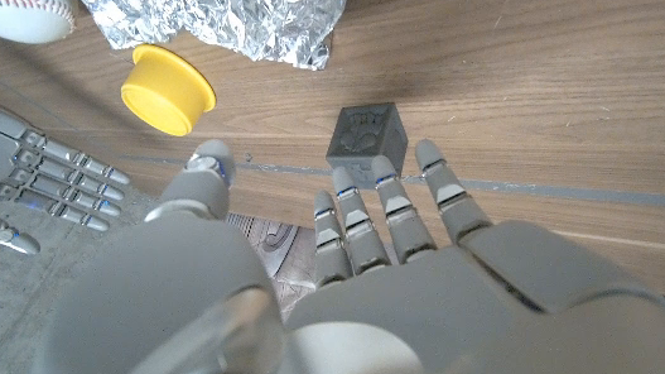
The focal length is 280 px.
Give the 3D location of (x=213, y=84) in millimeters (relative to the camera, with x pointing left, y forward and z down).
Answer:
(129, 314, -103)

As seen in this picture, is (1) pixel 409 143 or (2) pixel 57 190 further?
(2) pixel 57 190

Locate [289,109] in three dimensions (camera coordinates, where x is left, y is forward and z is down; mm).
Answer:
(46, 306, -76)

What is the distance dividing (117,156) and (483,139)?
77.7 centimetres

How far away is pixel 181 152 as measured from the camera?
1.718 feet

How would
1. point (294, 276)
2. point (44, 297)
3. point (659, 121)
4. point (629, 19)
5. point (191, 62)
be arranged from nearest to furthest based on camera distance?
1. point (629, 19)
2. point (659, 121)
3. point (191, 62)
4. point (294, 276)
5. point (44, 297)

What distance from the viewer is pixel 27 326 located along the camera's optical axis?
714mm

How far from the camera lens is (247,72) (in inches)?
10.98

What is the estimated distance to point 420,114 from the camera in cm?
25.0

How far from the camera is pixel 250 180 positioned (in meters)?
0.536

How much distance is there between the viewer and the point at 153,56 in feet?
0.946

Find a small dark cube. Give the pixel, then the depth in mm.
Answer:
[366, 134], 242 mm

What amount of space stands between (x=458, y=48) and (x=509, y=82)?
0.044 metres

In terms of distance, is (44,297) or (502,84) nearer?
(502,84)

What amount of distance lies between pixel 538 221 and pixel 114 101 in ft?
1.981

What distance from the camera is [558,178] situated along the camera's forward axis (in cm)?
26.1

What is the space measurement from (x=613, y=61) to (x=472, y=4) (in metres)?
0.089

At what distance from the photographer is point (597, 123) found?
0.201 metres
